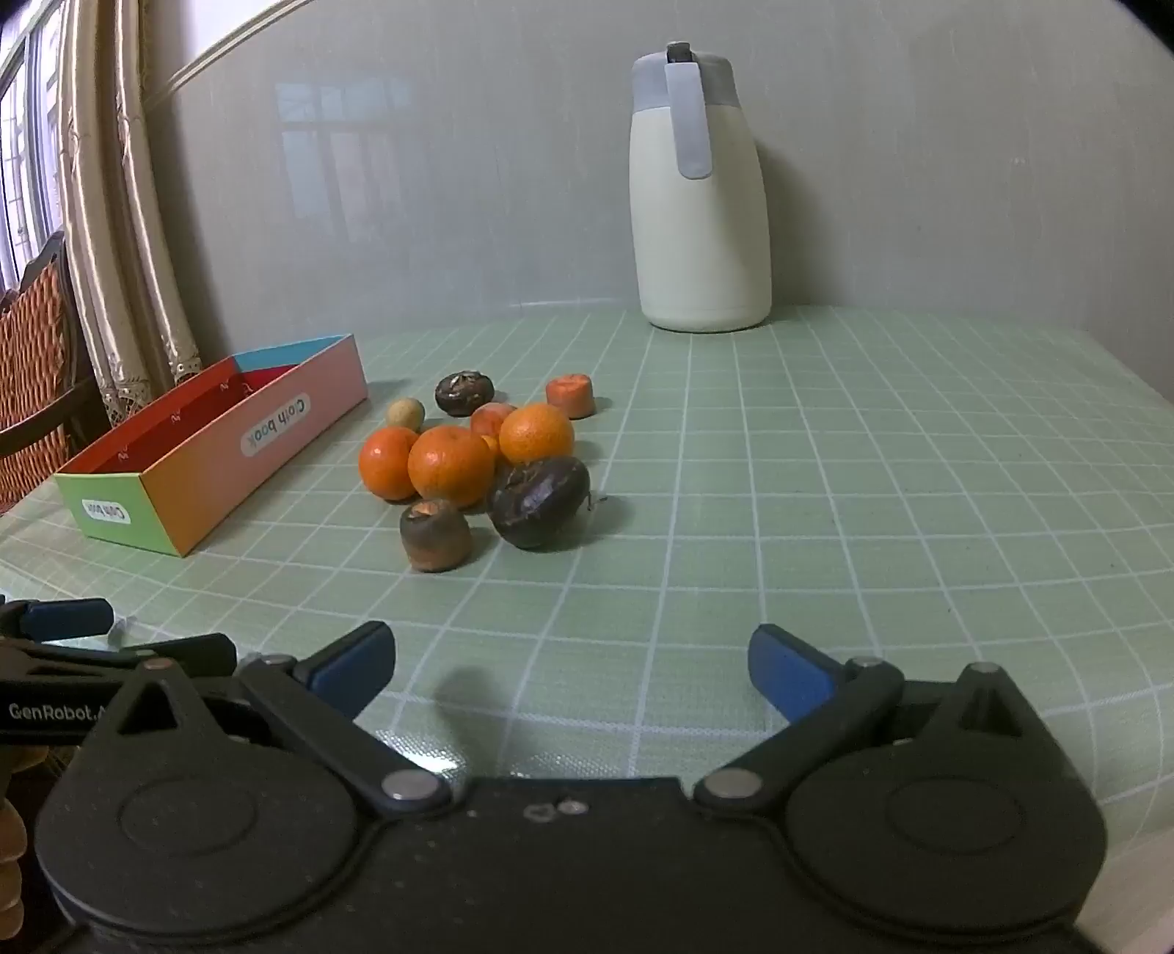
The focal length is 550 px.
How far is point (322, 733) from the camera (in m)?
0.065
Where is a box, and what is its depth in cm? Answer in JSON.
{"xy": [177, 465], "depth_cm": 25.9}
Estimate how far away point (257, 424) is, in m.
0.324
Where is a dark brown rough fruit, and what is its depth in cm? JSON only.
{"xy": [536, 498], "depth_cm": 22.0}
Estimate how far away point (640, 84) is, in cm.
37.7
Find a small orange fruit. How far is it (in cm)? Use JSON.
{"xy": [385, 452], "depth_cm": 27.0}
